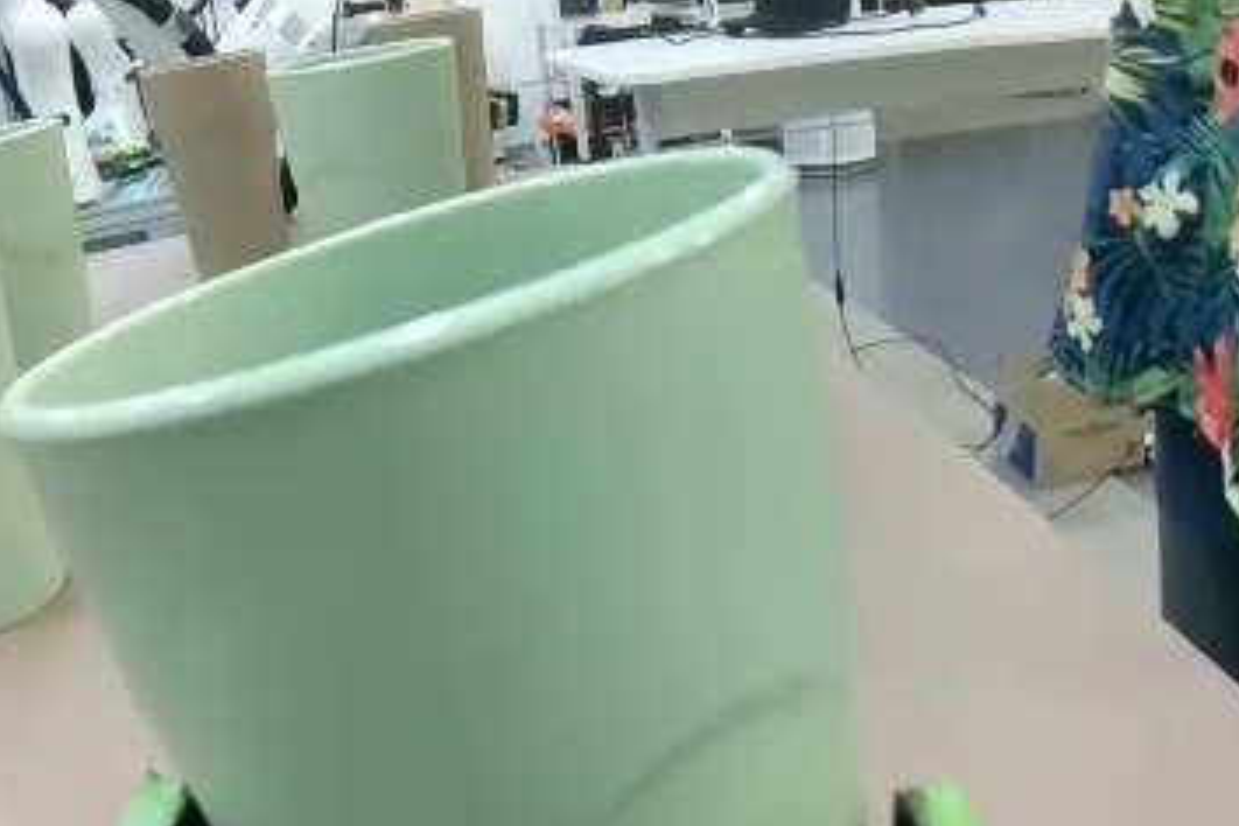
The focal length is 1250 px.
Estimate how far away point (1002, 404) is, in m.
2.378
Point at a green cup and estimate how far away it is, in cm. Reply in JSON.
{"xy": [540, 820], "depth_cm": 9.0}
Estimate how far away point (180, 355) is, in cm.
13.3
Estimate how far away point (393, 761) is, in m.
0.089
